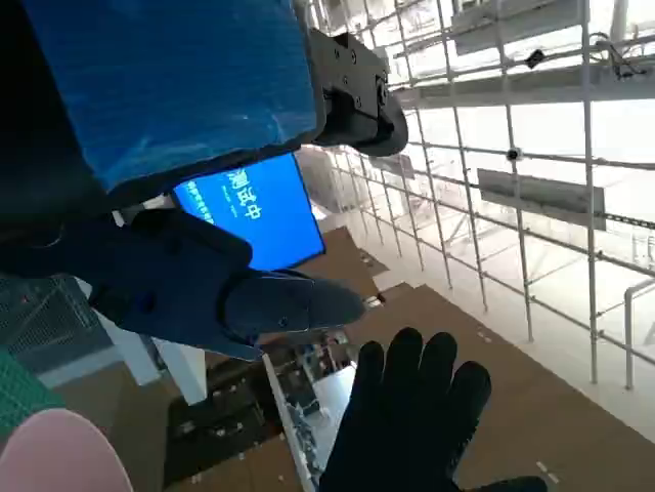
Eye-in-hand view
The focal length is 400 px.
Q: distance camera the point at (x=70, y=357)
Use m.
A: 1.09
Q: Depth to the point at (x=558, y=436), please. Use m.
A: 2.38
Q: Estimate the distance between the camera and the point at (x=212, y=463). Use m.
A: 2.48
Q: What is the depth value of the point at (x=554, y=414)? Use m.
A: 2.50
Q: depth of the point at (x=565, y=446)
Use m.
A: 2.32
Q: I want to know how far the point at (x=636, y=178) is from the camera. Use m.
A: 2.56
